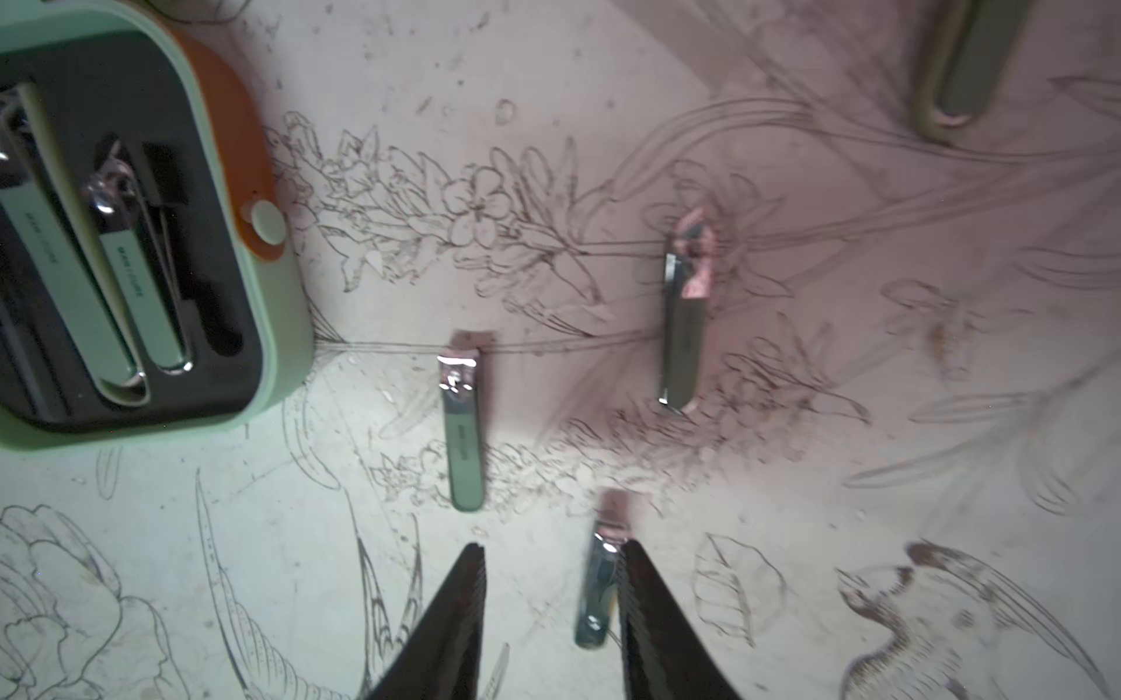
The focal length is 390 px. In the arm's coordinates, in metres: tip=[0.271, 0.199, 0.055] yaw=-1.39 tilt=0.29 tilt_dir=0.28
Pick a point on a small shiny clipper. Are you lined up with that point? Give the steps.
Small shiny clipper: at (461, 363)
Going straight down, the gripper lands at: (558, 473)
Error right in the picture ≈ -0.031 m
Error up in the picture ≈ 0.038 m
Picture right, in the arm's axes = (cos(yaw), sin(yaw)) = (cos(-1.39), sin(-1.39)) = (0.180, -0.984)
Picture up, in the arm's axes = (-sin(yaw), cos(yaw)) = (0.984, 0.180)
Move = error right · picture right + error up · picture up = -0.031 · (0.180, -0.984) + 0.038 · (0.984, 0.180) = (0.032, 0.037) m
Goal = tip + move = (0.271, 0.199) + (0.032, 0.037) = (0.303, 0.236) m
Distance to move = √(0.032² + 0.037²) = 0.049 m
Lined up (within 0.02 m)? 0.049 ≥ 0.02, so no
